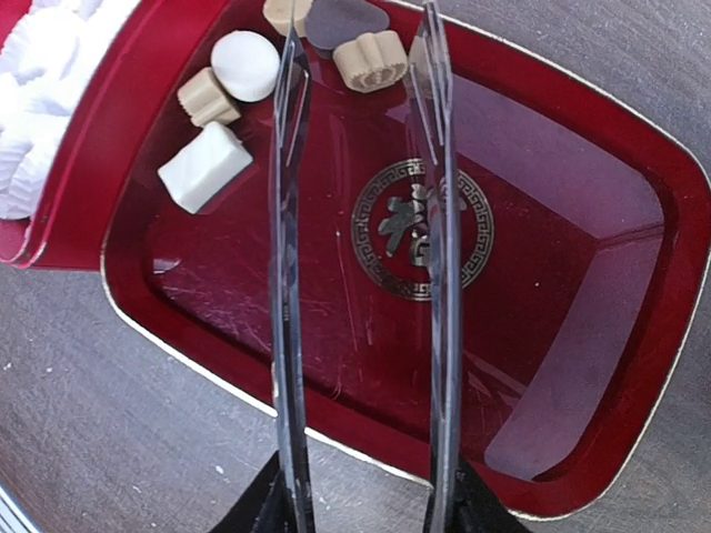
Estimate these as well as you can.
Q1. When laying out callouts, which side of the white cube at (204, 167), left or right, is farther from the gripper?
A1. left

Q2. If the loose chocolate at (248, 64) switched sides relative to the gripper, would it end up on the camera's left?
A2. no

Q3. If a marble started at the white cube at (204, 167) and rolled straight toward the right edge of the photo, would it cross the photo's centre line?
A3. yes

